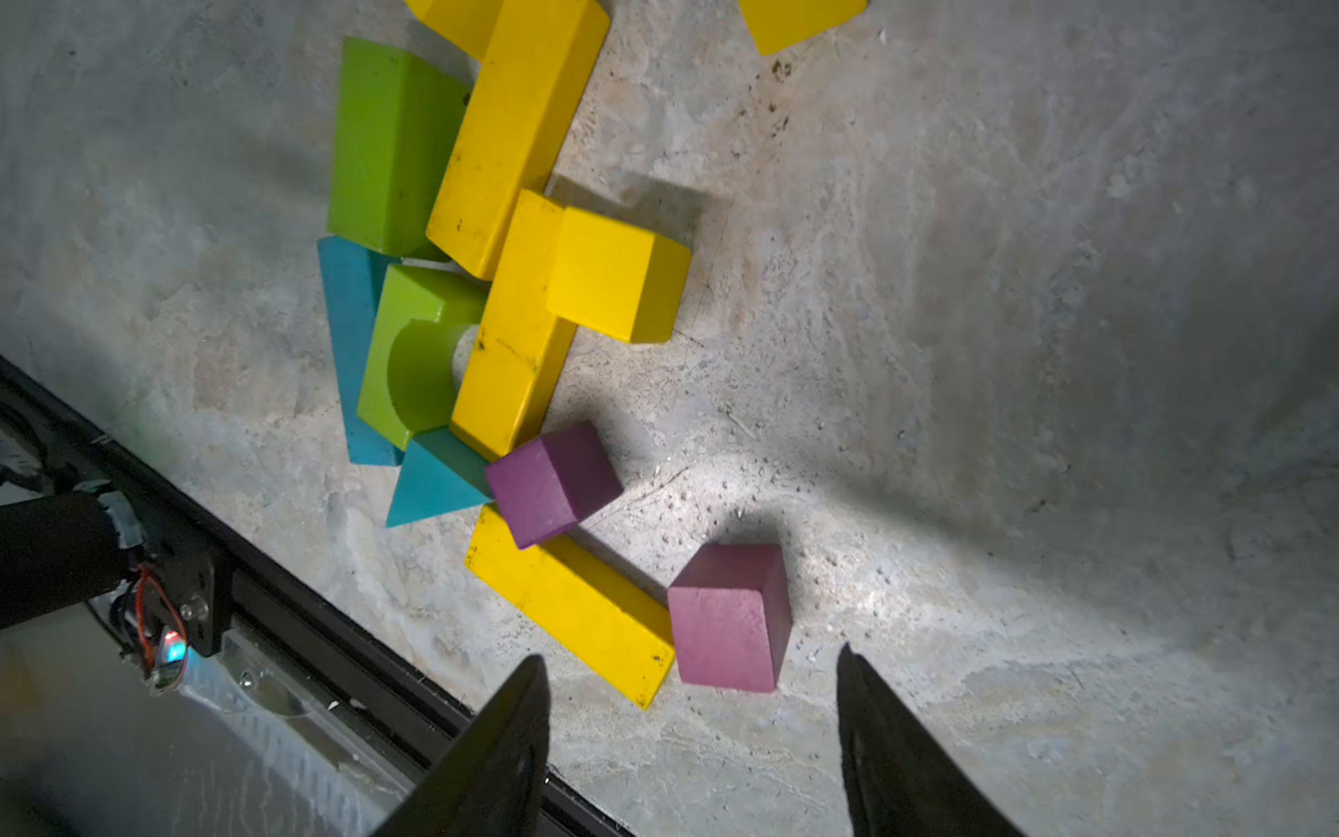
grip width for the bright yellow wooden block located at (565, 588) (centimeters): 3.2
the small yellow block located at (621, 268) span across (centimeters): 4.0
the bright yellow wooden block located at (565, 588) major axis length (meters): 0.088
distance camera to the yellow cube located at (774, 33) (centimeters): 13.5
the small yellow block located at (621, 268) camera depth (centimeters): 13.4
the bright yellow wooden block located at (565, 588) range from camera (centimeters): 17.4
